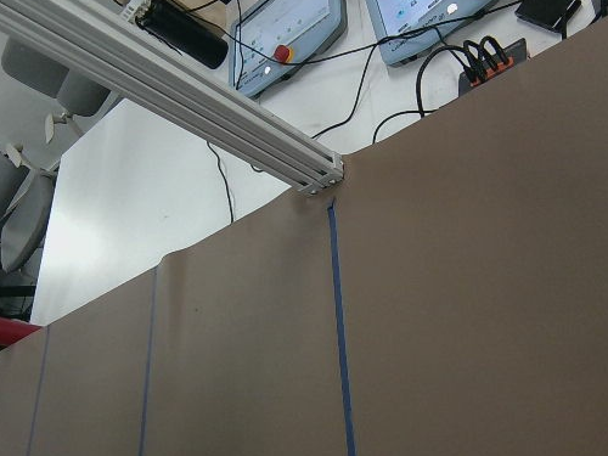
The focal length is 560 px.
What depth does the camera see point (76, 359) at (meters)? 1.073 meters
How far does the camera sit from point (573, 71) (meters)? 0.531 meters
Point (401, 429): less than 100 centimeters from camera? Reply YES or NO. YES
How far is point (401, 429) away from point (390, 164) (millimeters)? 296 millimeters
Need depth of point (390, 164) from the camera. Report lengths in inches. 25.9 inches
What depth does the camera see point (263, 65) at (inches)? 42.5 inches
